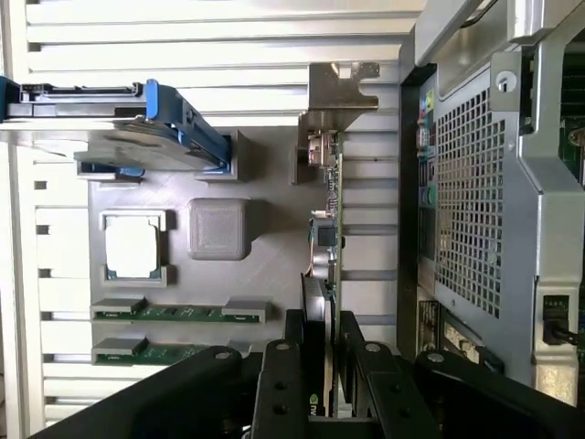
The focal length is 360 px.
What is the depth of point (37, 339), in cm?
33.0
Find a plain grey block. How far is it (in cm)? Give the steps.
Position in the image: (218, 233)
Edges: (219, 198), (219, 260)
Size in pixels = 260 - 198 = 62 px
Real size ≈ 2.9 cm
Distance from the camera = focal length · real size / size in pixels = 360 · 2.9 / 62 = 16.8 cm
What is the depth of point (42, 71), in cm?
31.8
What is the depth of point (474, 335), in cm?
19.2
